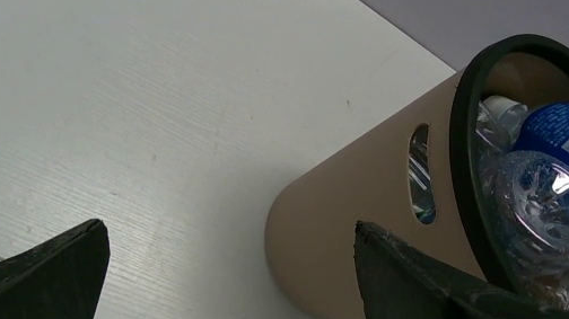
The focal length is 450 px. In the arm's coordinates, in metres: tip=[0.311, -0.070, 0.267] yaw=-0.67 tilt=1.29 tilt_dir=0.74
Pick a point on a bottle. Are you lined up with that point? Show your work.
Bottle: at (549, 216)
Where the gripper would land, going straight down: (94, 298)
Error right in the picture: about 0.192 m
Error up in the picture: about 0.031 m
Picture right, in the arm's axes = (cos(yaw), sin(yaw)) = (cos(-0.67), sin(-0.67)) = (0.784, -0.621)
Picture up, in the arm's axes = (-sin(yaw), cos(yaw)) = (0.621, 0.784)
Move = error right * picture right + error up * picture up = 0.192 * (0.784, -0.621) + 0.031 * (0.621, 0.784) = (0.170, -0.095) m
Goal = tip + move = (0.311, -0.070) + (0.170, -0.095) = (0.481, -0.165) m
Length of the move = sqrt(0.170^2 + (-0.095)^2) = 0.195 m
Lined up (within 0.02 m)? 0.195 >= 0.02, so no
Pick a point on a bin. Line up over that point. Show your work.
Bin: at (360, 183)
Where the gripper would land, going straight down: (94, 298)
Error right in the picture: about 0.144 m
Error up in the picture: about 0.072 m
Picture right, in the arm's axes = (cos(yaw), sin(yaw)) = (cos(-0.67), sin(-0.67)) = (0.784, -0.621)
Picture up, in the arm's axes = (-sin(yaw), cos(yaw)) = (0.621, 0.784)
Move = error right * picture right + error up * picture up = 0.144 * (0.784, -0.621) + 0.072 * (0.621, 0.784) = (0.158, -0.033) m
Goal = tip + move = (0.311, -0.070) + (0.158, -0.033) = (0.469, -0.103) m
Length of the move = sqrt(0.158^2 + (-0.033)^2) = 0.161 m
Lined up already (within 0.02 m)? 0.161 >= 0.02, so no
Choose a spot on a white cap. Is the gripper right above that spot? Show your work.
White cap: at (498, 104)
Where the gripper would land, going straight down: (94, 298)
Error right in the picture: about 0.210 m
Error up in the picture: about 0.119 m
Picture right, in the arm's axes = (cos(yaw), sin(yaw)) = (cos(-0.67), sin(-0.67)) = (0.784, -0.621)
Picture up, in the arm's axes = (-sin(yaw), cos(yaw)) = (0.621, 0.784)
Move = error right * picture right + error up * picture up = 0.210 * (0.784, -0.621) + 0.119 * (0.621, 0.784) = (0.239, -0.037) m
Goal = tip + move = (0.311, -0.070) + (0.239, -0.037) = (0.550, -0.107) m
Length of the move = sqrt(0.239^2 + (-0.037)^2) = 0.242 m
Lined up (within 0.02 m)? 0.242 >= 0.02, so no
